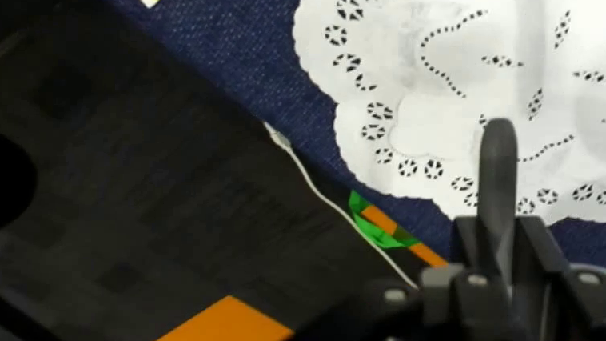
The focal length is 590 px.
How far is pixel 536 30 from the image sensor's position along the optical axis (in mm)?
263

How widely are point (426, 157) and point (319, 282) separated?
1.366 m

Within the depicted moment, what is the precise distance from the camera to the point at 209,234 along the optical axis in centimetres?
160.3

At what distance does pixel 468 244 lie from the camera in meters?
0.144

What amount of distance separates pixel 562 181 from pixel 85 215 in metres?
1.506

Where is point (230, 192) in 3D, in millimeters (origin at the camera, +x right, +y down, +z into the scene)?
(-173, 55, 1478)

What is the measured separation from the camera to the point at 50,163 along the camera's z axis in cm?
152.6

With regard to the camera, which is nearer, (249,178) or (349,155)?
(349,155)

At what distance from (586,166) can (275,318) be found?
160.4 cm

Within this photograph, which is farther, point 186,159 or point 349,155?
point 186,159

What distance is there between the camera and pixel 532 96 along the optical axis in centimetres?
28.7

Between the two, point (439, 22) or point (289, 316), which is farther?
point (289, 316)

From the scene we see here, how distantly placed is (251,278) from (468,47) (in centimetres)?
149.0

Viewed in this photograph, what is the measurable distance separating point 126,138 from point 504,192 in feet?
4.446

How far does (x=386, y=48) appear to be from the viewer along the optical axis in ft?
0.951

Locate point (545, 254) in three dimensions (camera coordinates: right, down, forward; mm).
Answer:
(59, 20, 135)

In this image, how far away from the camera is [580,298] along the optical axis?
0.112 meters

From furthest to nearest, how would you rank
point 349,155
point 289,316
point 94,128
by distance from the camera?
point 289,316 > point 94,128 > point 349,155

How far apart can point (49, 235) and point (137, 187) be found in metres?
0.370

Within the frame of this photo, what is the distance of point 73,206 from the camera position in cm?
162.5

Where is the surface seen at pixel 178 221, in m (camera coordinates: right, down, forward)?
(-0.317, 0.134, 1.590)

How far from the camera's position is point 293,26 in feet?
0.973

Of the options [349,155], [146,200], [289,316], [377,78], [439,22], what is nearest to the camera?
[439,22]
